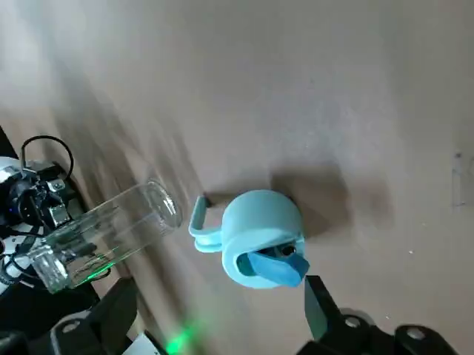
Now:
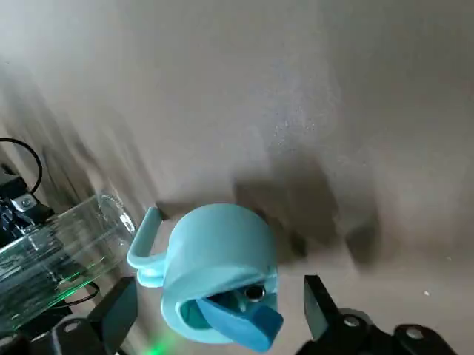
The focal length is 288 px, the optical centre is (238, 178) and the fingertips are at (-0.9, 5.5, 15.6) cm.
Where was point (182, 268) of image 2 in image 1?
[238, 232]
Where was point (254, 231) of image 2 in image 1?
[287, 209]
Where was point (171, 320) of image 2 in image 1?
[230, 271]
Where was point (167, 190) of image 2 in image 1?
[213, 182]
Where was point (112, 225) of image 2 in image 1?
[154, 208]
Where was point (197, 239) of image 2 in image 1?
[246, 213]
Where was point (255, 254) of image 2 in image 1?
[289, 223]
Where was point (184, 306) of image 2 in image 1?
[239, 259]
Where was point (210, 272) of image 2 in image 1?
[258, 233]
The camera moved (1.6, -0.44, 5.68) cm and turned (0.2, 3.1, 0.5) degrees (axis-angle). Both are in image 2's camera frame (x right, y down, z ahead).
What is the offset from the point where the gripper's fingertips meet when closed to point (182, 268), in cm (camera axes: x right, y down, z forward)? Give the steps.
In image 1: (238, 232)
Lens distortion: small
With the camera's turn undone = (238, 232) rotated by (-0.2, -3.1, -0.5) degrees = (223, 233)
Parallax in x = 223 − 182 = 41 px
Pixels from centre = 223 − 238 = -15 px
Depth = (focal length × move right − pixels from centre × move ahead) / parallax = (288 × 1.6 − (-15) × 5.68) / 41 = (460.8 − (-85.2)) / 41 = 546 / 41 = 13.3 cm
Right of the camera = (x − centre x) × depth / focal length = (182 − 238) × 13.3 / 288 = -2.6 cm
Down from the camera = (y − centre y) × depth / focal length = (268 − 178) × 13.3 / 288 = 4.2 cm
Offset = (right, down, depth) − fingertips = (-2.6, 4.2, 13.3) − (-0.9, 5.5, 15.6) = (-1.7, -1.3, -2.3) cm
Between the fingers? maybe
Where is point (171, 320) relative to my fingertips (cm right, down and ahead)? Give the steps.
In image 1: (230, 271)
Lens distortion: small
With the camera's turn undone = (230, 271) rotated by (-0.2, -3.1, -0.5) degrees = (215, 273)
Parallax in y = 273 − 320 = -47 px
Pixels from centre = 273 − 178 = 95 px
Depth = (focal length × move down − pixels from centre × move ahead) / parallax = (288 × (-0.44) − 95 × 5.68) / (-47) = (-126.72 − 539.6) / (-47) = -666.32 / (-47) = 14.2 cm
Right of the camera = (x − centre x) × depth / focal length = (171 − 238) × 14.2 / 288 = -3.3 cm
Down from the camera = (y − centre y) × depth / focal length = (320 − 178) × 14.2 / 288 = 7.0 cm
Offset = (right, down, depth) − fingertips = (-3.3, 7.0, 14.2) − (-0.9, 5.5, 15.6) = (-2.4, 1.5, -1.4) cm
Between the fingers? maybe
